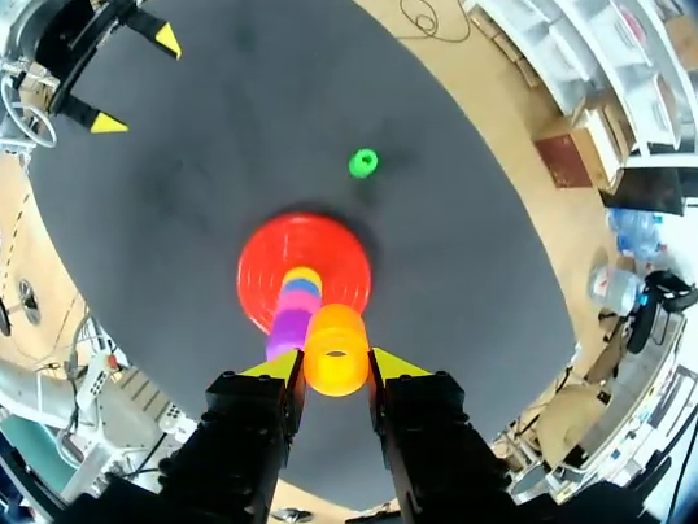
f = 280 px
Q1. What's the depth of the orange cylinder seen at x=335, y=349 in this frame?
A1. 10.6 cm

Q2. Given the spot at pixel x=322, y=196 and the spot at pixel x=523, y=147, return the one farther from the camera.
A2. the spot at pixel x=523, y=147

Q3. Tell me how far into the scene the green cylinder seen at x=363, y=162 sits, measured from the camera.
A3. 29.2 cm

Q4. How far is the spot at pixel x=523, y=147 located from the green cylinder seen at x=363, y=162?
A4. 128.3 cm

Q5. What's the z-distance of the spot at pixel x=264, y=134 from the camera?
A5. 31.0 cm

